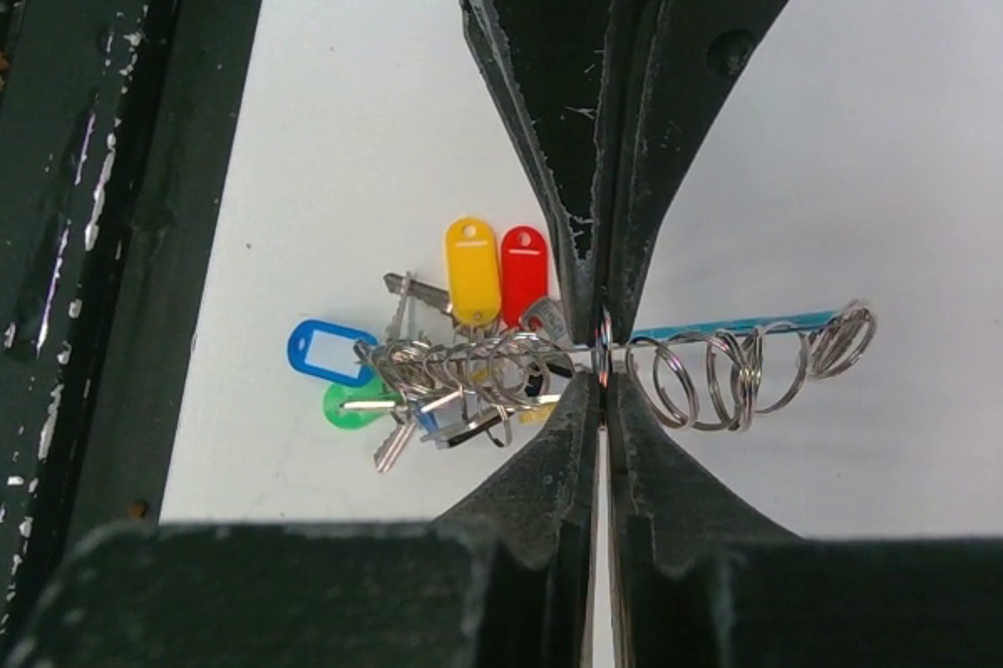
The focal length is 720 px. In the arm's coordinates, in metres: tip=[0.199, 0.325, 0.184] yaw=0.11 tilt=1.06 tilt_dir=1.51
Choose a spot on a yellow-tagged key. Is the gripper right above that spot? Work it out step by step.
Yellow-tagged key: at (473, 278)
Spot straight below the gripper: (486, 398)
Gap right in the image ≈ -0.007 m
Gap up in the image ≈ 0.053 m
Image right, in the arm's axes = (cos(yaw), sin(yaw)) = (cos(0.11), sin(0.11)) = (0.994, 0.110)
Image up, in the arm's axes = (-sin(yaw), cos(yaw)) = (-0.110, 0.994)
Move = gap right × image right + gap up × image up = -0.007 × (0.994, 0.110) + 0.053 × (-0.110, 0.994) = (-0.013, 0.052) m
Goal = tip + move = (0.199, 0.325) + (-0.013, 0.052) = (0.186, 0.377) m
Distance to move = √((-0.013)² + 0.052²) = 0.054 m
Lined up (within 0.02 m)? 0.054 ≥ 0.02, so no
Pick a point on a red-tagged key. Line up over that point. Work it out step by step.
Red-tagged key: at (523, 245)
Spot straight below the gripper: (486, 398)
Gap right in the image ≈ 0.016 m
Gap up in the image ≈ 0.070 m
Image right, in the arm's axes = (cos(yaw), sin(yaw)) = (cos(0.11), sin(0.11)) = (0.994, 0.110)
Image up, in the arm's axes = (-sin(yaw), cos(yaw)) = (-0.110, 0.994)
Move = gap right × image right + gap up × image up = 0.016 × (0.994, 0.110) + 0.070 × (-0.110, 0.994) = (0.008, 0.071) m
Goal = tip + move = (0.199, 0.325) + (0.008, 0.071) = (0.207, 0.396) m
Distance to move = √(0.008² + 0.071²) = 0.071 m
Already lined up (within 0.02 m)? 0.071 ≥ 0.02, so no
